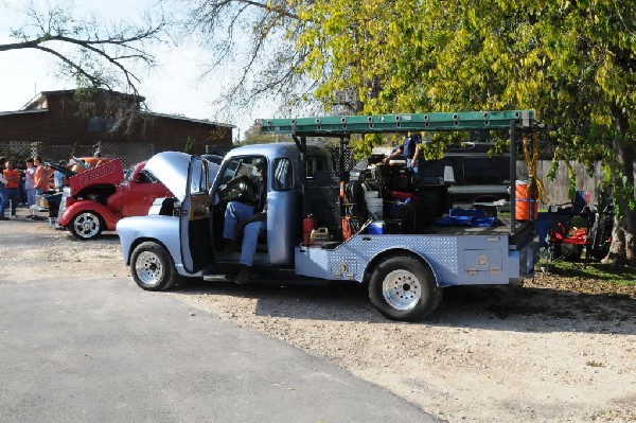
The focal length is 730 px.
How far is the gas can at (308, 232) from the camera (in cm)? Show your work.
Edge pixels: (309, 214), (308, 245)
Real size ~ 38.4 cm
Size in pixels = sqrt((309 - 308)**2 + (245 - 214)**2) = 31 px
Depth = focal length * real size / size in pixels = 730 * 38.4 / 31 = 904.3 cm
